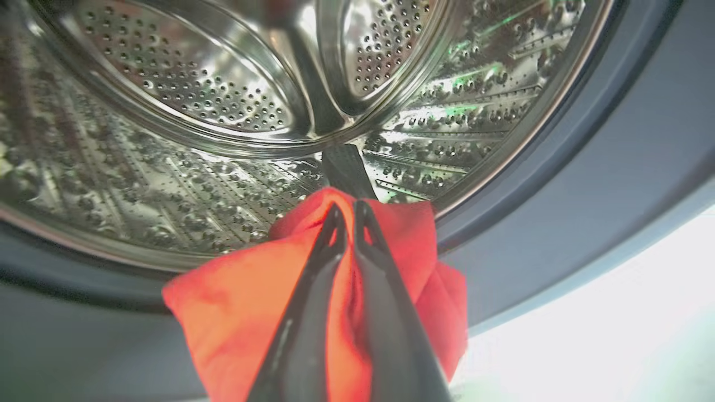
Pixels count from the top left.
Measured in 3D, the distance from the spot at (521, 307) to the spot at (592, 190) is 8.0 centimeters.
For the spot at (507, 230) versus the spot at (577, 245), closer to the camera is the spot at (577, 245).
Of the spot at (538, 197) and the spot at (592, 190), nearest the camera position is the spot at (592, 190).
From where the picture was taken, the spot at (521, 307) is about 16.5 centimeters away.
